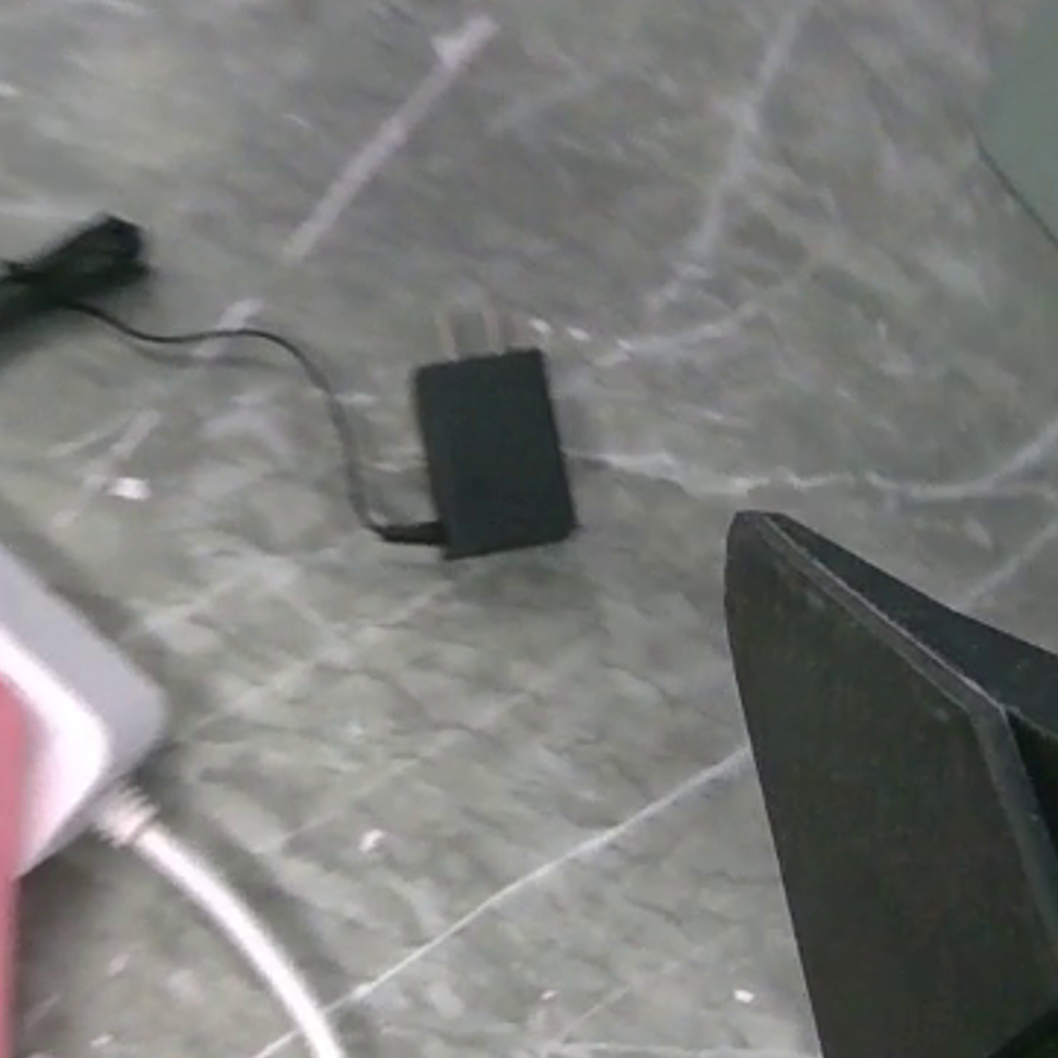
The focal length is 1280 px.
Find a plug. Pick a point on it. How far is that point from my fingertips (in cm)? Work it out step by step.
Where the fingertips would meet: pixel (357, 538), depth ≈ 14.9 cm
Plug: pixel (482, 397), depth ≈ 32.8 cm
Ahead = object depth − fingertip depth = 32.8 − 14.9 = 17.9 cm
Right of the fingertips ≈ 2.5 cm
Down from the fingertips ≈ -1.4 cm
Distance = √(ahead² + right² + down²) = √(17.9² + 2.5² + (-1.4)²) = 18.1 cm
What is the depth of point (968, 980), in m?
0.09
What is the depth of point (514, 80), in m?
0.38
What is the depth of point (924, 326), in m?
0.36
